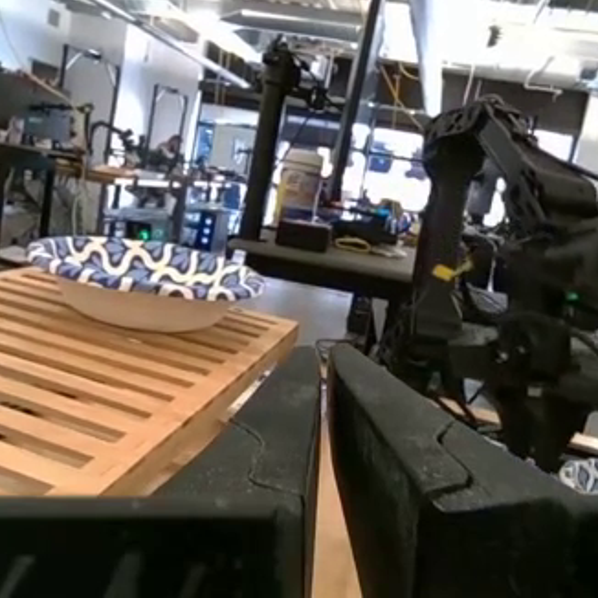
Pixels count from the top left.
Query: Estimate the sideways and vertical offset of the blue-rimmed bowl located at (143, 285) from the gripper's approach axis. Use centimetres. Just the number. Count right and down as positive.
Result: [-9.8, 8.5]
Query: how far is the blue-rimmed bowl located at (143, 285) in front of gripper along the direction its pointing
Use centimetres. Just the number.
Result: 26.7
